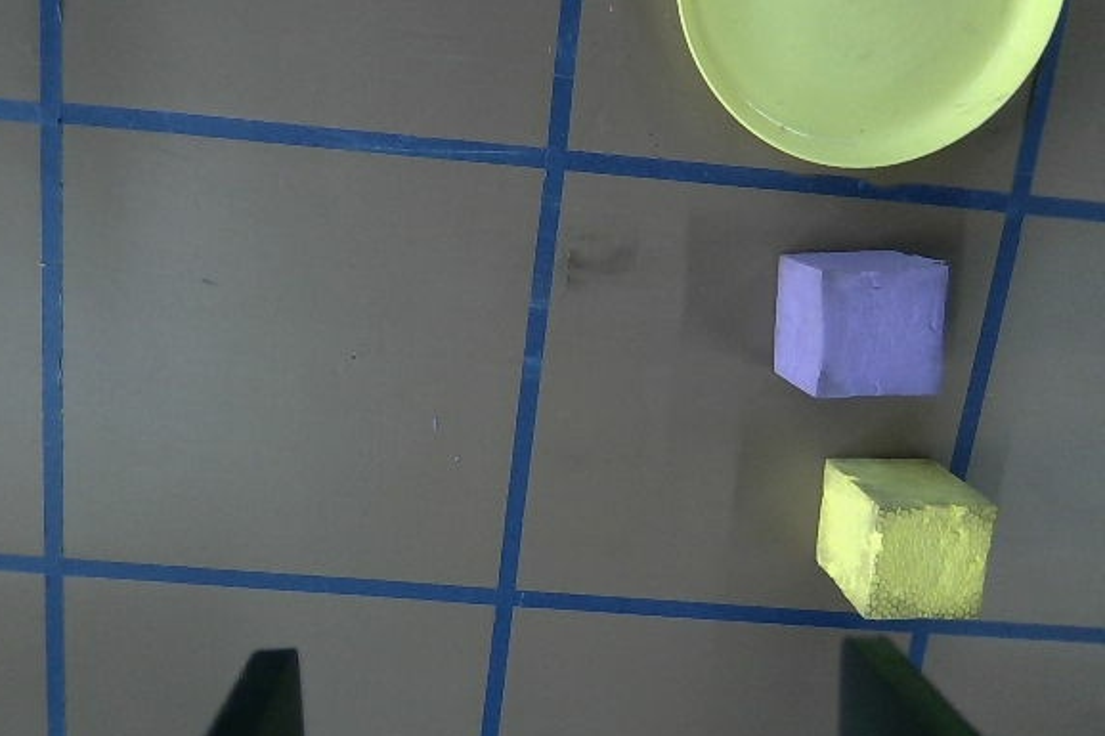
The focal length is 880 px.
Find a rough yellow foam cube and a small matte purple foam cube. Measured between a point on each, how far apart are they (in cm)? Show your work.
Rough yellow foam cube: pixel (903, 541), depth ≈ 42.1 cm
Small matte purple foam cube: pixel (861, 314), depth ≈ 39.9 cm
Offset in the image plane ≈ 11.2 cm
Depth offset = 42.1 - 39.9 = 2.2 cm
Distance = √(offset in the image plane² + depth offset²) = √(11.2² + 2.2²) = 11.4 cm
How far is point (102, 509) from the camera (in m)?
0.468
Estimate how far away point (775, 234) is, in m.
0.448
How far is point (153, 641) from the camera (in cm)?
48.7
